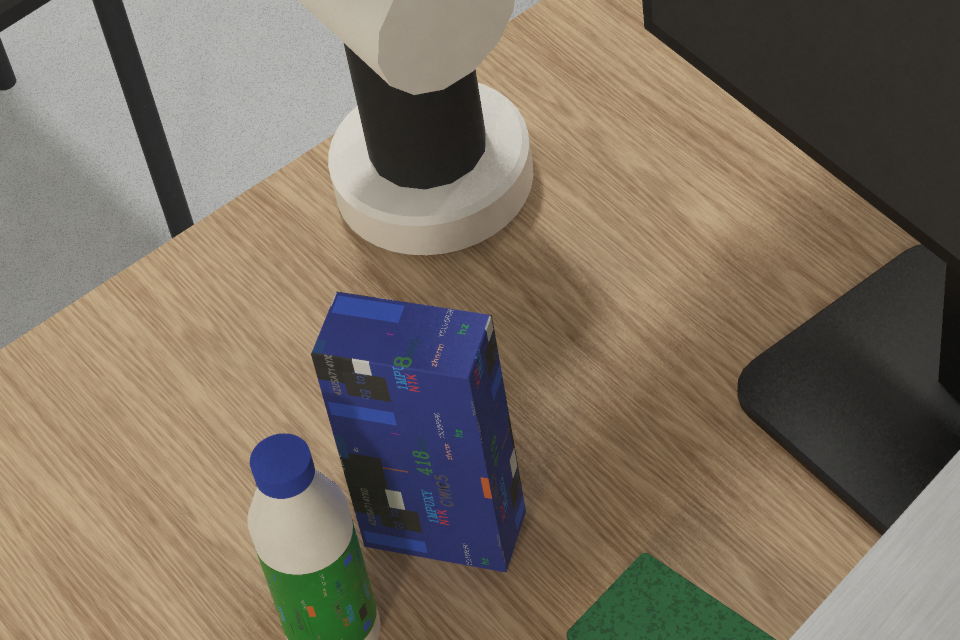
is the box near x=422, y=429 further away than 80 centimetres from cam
Yes.
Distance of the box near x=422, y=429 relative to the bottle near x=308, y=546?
8 centimetres.
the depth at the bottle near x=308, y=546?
113 centimetres.
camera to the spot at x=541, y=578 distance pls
124 centimetres.
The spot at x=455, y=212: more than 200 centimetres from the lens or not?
No.
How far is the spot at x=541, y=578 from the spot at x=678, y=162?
31 centimetres.
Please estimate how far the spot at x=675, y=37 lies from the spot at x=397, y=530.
32 centimetres.
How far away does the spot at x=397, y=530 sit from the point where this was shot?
124 centimetres.
